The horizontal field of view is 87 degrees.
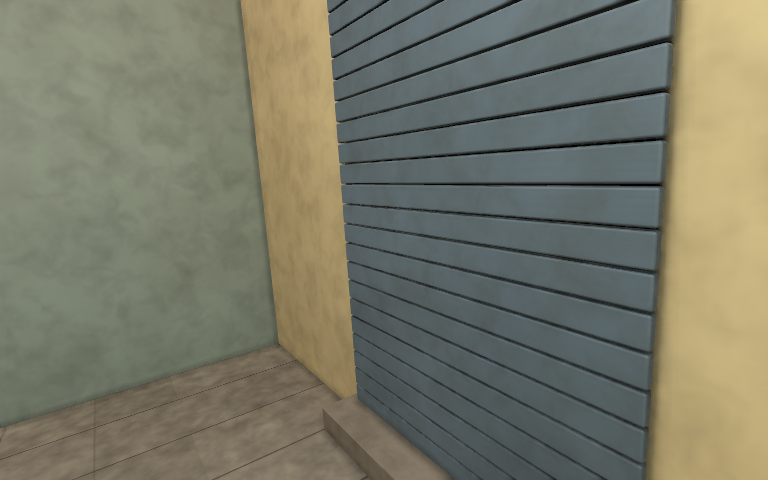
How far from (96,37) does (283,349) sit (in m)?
2.213

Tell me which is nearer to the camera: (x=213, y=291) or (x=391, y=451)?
(x=391, y=451)

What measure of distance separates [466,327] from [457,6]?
0.961 m

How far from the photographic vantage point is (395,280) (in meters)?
1.609

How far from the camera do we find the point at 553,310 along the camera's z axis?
1.043 metres

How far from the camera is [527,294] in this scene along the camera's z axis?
1.101 m

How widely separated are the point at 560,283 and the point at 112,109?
2.526 metres

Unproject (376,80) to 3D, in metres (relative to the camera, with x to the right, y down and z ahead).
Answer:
(-0.028, -0.594, 1.514)

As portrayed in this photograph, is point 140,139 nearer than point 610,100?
No

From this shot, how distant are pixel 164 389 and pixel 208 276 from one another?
2.397 feet

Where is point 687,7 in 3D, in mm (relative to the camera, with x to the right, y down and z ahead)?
(560, -429, 749)

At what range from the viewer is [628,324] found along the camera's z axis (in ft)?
2.931

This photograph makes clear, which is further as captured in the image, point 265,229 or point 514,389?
point 265,229

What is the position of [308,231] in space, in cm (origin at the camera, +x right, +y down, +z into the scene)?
(-42.8, -4.8, 230.3)

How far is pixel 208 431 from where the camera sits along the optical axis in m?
2.055

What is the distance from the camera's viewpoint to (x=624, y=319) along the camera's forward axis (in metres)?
0.899

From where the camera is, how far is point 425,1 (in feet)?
4.096

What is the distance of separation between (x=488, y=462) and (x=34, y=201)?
8.333 ft

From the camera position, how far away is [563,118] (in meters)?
0.944

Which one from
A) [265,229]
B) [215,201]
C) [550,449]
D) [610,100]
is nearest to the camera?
[610,100]

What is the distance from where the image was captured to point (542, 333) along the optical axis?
3.546 feet

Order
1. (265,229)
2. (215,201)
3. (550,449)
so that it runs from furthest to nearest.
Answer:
(265,229)
(215,201)
(550,449)

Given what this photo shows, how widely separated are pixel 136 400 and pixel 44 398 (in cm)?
47.2
